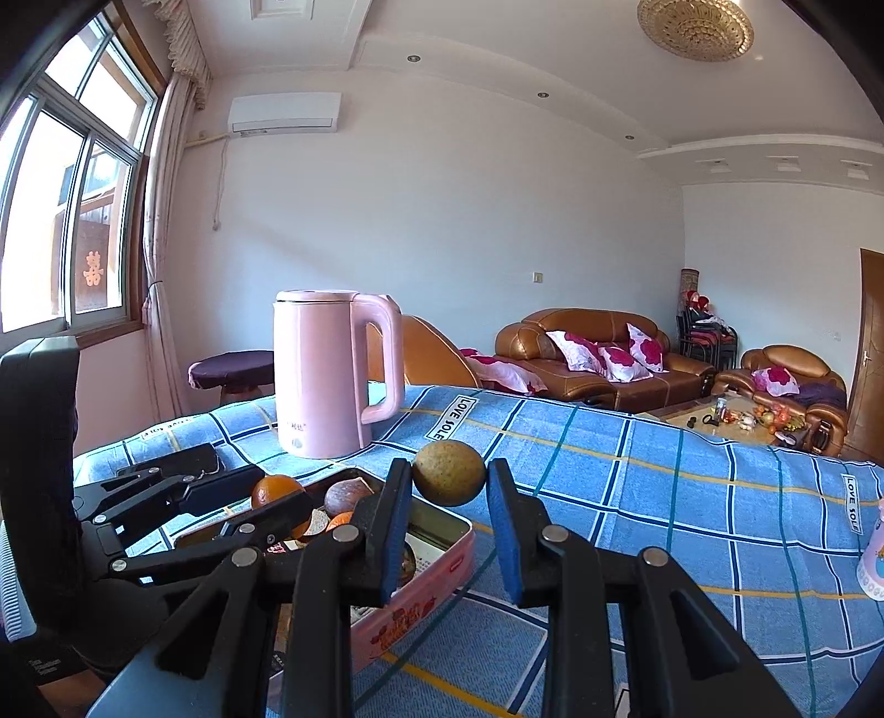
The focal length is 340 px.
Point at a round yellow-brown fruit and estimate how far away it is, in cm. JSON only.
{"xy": [446, 469], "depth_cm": 11.4}
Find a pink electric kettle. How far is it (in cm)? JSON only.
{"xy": [320, 347], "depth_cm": 39.3}
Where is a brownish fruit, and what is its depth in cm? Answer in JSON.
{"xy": [342, 497], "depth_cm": 26.7}
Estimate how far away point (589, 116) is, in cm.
230.2
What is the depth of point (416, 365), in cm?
120.3
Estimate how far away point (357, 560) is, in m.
0.07
